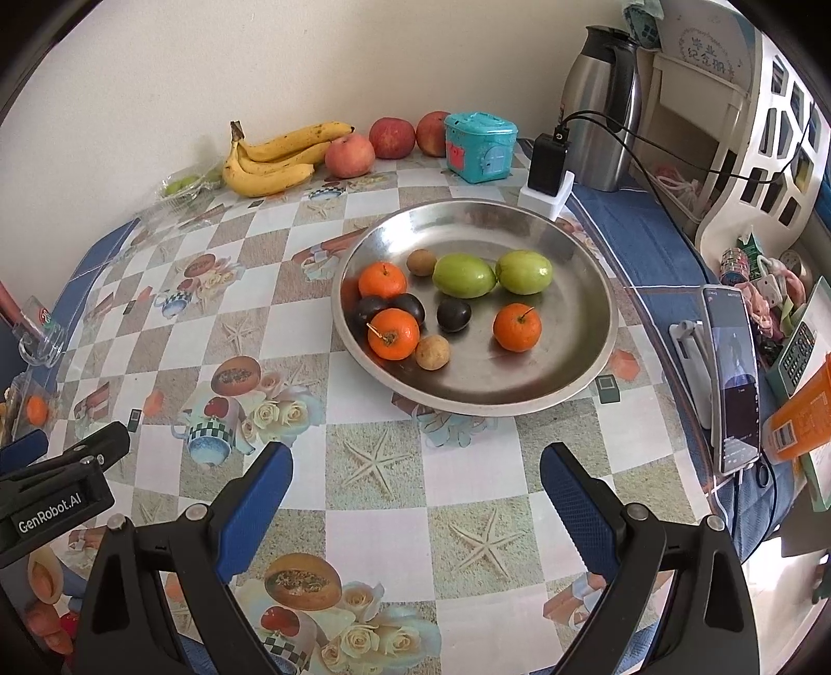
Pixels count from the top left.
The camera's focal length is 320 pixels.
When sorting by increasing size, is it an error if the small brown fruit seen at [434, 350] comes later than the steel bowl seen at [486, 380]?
Yes.
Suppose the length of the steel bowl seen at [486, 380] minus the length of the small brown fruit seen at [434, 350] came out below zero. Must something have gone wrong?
Yes.
